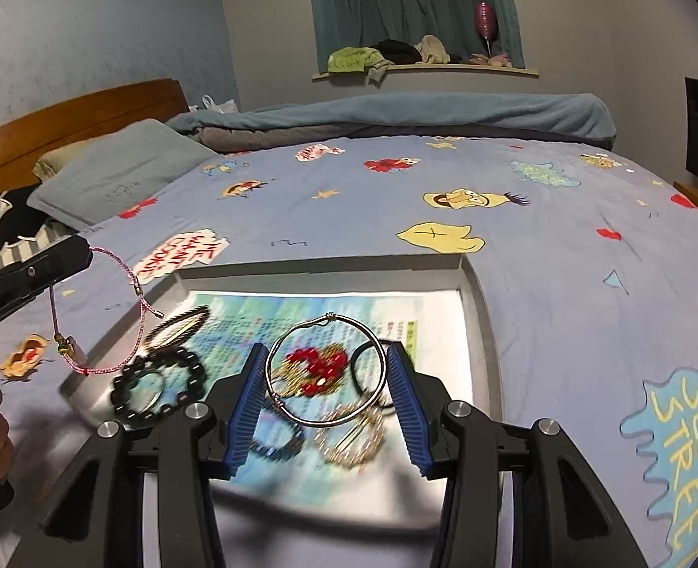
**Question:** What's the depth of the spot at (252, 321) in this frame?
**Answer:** Maybe 10.0 in.

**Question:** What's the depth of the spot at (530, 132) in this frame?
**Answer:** Maybe 31.0 in.

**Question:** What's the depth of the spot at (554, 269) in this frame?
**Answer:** Maybe 9.7 in.

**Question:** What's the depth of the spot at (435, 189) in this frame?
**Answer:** Maybe 18.6 in.

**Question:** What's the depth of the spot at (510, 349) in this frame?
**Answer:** Maybe 7.1 in.

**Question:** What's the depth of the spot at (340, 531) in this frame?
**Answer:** Maybe 4.2 in.

